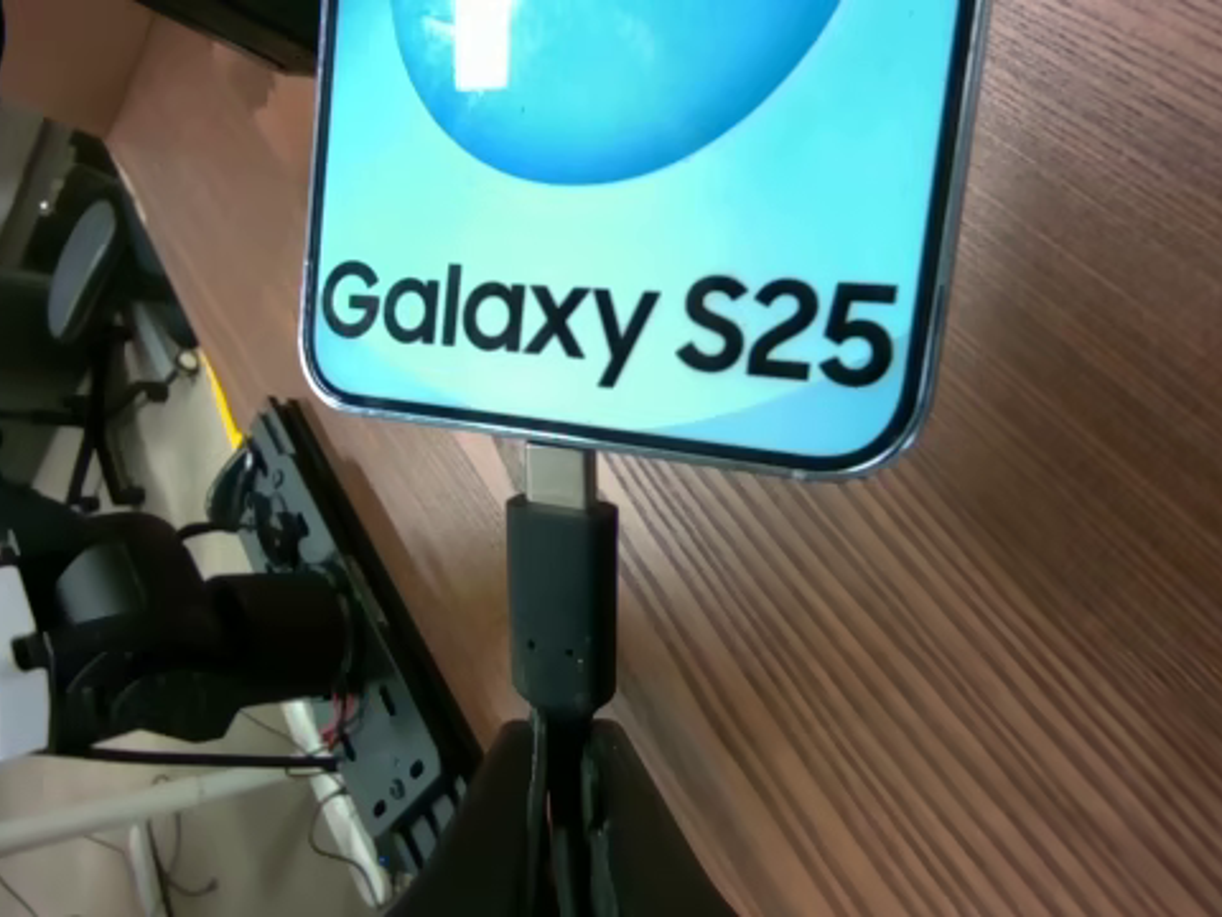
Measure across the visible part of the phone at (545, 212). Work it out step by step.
Actual size: about 6.1 cm
Endpoints: (312, 196), (952, 242)
Size in pixels = sqrt((952 - 312)^2 + (242 - 196)^2) = 642 px
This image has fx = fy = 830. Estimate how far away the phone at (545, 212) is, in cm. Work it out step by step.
Distance from the camera = focal length * actual size / size in pixels = 830 * 6.1 / 642 = 7.9 cm
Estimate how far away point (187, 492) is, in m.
2.097
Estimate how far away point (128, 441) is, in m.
2.327
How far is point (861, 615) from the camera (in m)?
0.276
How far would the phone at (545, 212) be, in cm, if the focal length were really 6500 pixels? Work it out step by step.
Distance from the camera = focal length * actual size / size in pixels = 6500 * 6.1 / 642 = 61.8 cm
